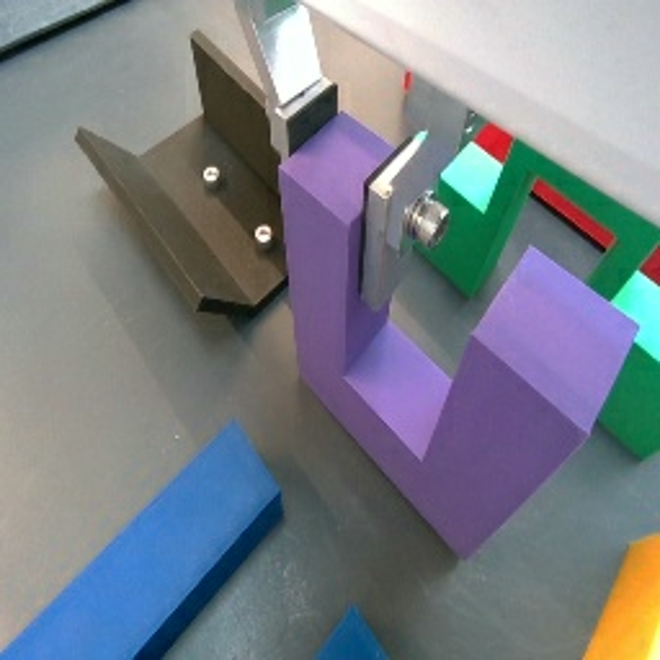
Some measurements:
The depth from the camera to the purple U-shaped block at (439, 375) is 17.4 cm.
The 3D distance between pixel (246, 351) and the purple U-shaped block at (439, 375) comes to 9.9 cm.
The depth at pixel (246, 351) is 21.2 cm.
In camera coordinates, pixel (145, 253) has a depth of 23.6 cm.
